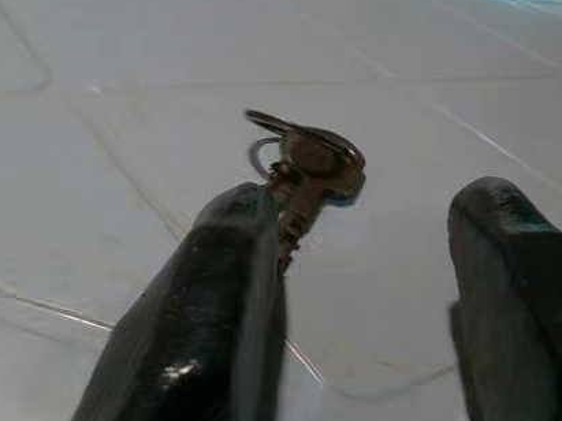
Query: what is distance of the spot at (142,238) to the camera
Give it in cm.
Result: The camera is separated from the spot at (142,238) by 11.2 centimetres.
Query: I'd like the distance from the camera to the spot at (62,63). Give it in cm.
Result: The spot at (62,63) appears at a camera distance of 15.5 centimetres.
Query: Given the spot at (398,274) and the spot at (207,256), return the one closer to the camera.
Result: The spot at (398,274) and the spot at (207,256) differ in depth, and the closer of them is the spot at (207,256).
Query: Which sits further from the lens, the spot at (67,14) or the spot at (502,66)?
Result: Comparing the spot at (67,14) and the spot at (502,66), the more distant object is the spot at (502,66).
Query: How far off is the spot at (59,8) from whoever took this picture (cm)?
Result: The depth of the spot at (59,8) is 18.2 centimetres.
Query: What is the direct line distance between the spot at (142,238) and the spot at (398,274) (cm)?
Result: distance from the spot at (142,238) to the spot at (398,274) is roughly 5.4 centimetres
